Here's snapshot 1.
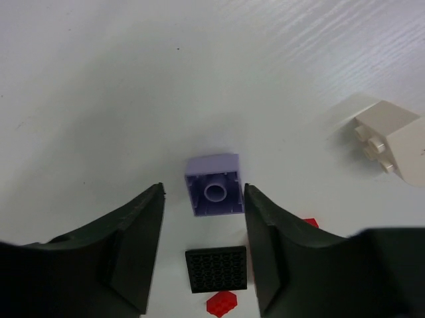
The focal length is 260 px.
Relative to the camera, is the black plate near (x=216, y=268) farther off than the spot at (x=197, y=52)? yes
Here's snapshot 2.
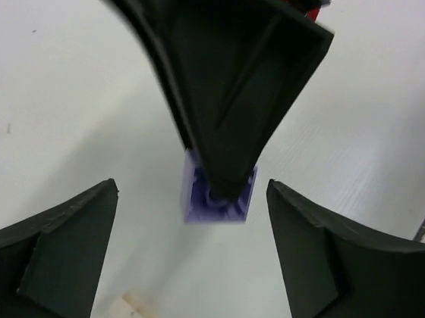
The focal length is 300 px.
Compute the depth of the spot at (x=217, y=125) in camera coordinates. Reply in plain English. From the viewpoint of this photo, the spot at (x=217, y=125) is 0.12 m away.
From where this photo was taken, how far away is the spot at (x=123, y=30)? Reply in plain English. The camera is separated from the spot at (x=123, y=30) by 0.40 m.
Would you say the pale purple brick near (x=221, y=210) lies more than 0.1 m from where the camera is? yes
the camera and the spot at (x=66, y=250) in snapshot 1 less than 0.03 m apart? no
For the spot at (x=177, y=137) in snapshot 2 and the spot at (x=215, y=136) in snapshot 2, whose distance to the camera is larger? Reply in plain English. Comparing the spot at (x=177, y=137) in snapshot 2 with the spot at (x=215, y=136) in snapshot 2, the object at greater depth is the spot at (x=177, y=137) in snapshot 2.
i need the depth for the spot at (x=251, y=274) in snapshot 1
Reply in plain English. Looking through the camera, the spot at (x=251, y=274) in snapshot 1 is about 0.22 m away.
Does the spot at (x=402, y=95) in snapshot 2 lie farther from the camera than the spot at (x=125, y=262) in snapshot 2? yes
